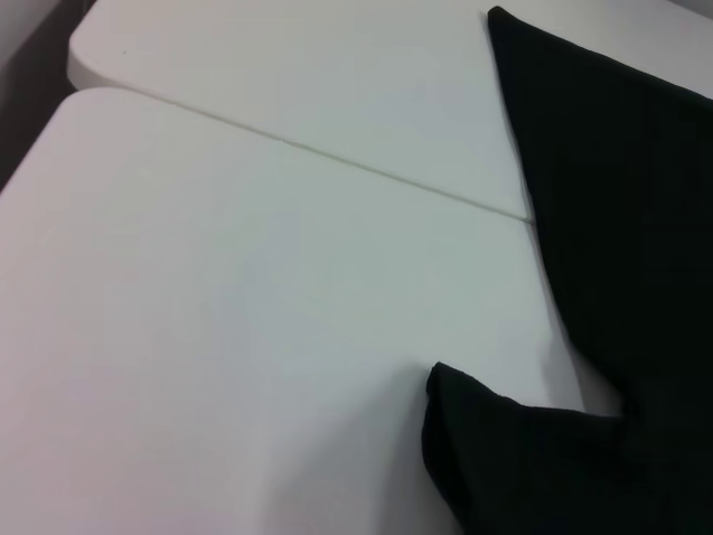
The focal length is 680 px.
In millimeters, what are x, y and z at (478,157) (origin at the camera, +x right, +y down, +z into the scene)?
(74, -67, 417)

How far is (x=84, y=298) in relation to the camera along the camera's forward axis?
0.249 m

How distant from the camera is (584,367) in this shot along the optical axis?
321 millimetres

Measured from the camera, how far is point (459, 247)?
34.9 centimetres

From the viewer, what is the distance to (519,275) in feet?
1.152

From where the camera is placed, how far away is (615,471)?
0.270m

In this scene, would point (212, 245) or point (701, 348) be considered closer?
point (212, 245)

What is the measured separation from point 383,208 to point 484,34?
0.276 metres

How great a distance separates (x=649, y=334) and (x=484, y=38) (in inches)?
11.87

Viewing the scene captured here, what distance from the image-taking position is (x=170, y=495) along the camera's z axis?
0.693ft

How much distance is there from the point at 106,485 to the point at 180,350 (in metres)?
0.056

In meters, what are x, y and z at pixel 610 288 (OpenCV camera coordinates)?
(0.133, 0.011, 0.362)

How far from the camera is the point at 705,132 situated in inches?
22.11

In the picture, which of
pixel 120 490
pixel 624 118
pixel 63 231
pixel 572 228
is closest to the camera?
pixel 120 490

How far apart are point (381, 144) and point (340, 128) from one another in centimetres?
2.5

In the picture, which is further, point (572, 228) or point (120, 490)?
point (572, 228)

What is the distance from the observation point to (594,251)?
0.382 metres

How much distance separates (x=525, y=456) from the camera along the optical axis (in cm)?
25.9

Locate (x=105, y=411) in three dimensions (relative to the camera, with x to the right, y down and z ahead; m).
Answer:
(-0.081, 0.047, 0.222)

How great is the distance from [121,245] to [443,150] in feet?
0.684

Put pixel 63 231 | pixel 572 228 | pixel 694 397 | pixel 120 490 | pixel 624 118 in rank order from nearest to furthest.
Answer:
pixel 120 490, pixel 63 231, pixel 694 397, pixel 572 228, pixel 624 118

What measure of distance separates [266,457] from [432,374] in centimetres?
8.0

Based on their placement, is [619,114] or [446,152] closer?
[446,152]
